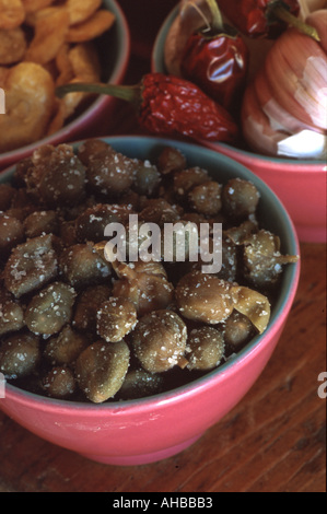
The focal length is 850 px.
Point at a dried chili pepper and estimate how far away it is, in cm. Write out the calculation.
Pixel: (168, 106)
Opposite edges: (57, 89), (236, 126)
Apparent size = √((236 - 57)² + (126 - 89)²) = 183 px
Physical size ≈ 4.9 cm
Distance from the camera = focal length × physical size / apparent size = 850 × 4.9 / 183 = 22.8 cm
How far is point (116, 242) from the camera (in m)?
0.186
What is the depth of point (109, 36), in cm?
26.9
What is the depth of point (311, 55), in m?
0.209
